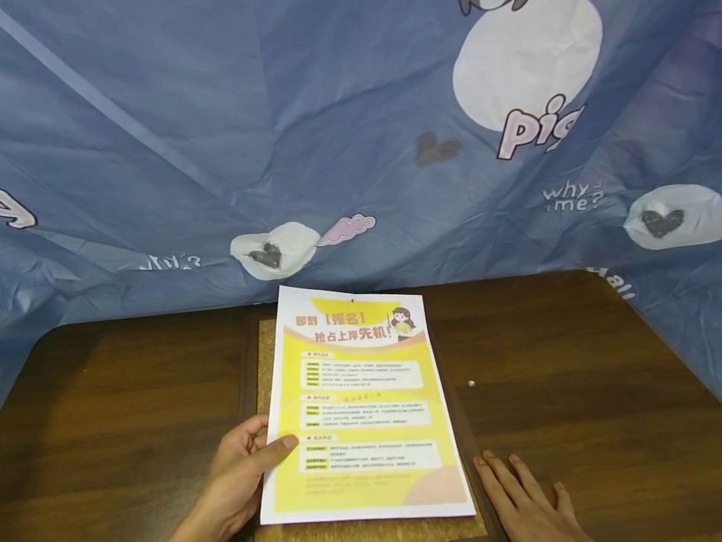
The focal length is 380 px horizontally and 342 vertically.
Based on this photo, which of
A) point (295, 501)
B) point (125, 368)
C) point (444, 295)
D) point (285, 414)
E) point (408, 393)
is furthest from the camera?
point (444, 295)

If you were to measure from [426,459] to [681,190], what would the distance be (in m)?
0.480

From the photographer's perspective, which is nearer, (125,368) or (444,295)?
(125,368)

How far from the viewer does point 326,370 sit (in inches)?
18.56

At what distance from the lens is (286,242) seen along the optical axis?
1.568 ft

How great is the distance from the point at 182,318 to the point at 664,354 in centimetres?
77.7

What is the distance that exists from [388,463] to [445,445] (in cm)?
6.8

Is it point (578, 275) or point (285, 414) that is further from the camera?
point (578, 275)

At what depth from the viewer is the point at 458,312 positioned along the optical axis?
2.182 feet

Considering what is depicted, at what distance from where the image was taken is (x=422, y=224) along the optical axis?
21.38 inches

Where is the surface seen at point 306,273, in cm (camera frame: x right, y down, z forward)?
(-8.9, 0.4, 60.8)

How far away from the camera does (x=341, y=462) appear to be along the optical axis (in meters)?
0.402

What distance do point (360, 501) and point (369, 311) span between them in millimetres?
250

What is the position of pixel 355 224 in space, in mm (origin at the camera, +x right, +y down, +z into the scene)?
(-9, -72, 532)

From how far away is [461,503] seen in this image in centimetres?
38.2

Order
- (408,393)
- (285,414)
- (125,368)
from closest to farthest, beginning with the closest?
(285,414)
(408,393)
(125,368)

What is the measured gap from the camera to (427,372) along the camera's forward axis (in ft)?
1.587

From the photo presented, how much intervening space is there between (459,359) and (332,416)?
0.239 metres

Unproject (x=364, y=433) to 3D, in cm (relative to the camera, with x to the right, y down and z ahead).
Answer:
(0.4, 20.4, 43.0)

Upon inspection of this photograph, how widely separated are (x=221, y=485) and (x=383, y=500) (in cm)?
15.8

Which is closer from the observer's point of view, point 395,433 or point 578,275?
point 395,433

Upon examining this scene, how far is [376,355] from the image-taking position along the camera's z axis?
49.8 centimetres

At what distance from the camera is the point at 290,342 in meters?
0.476
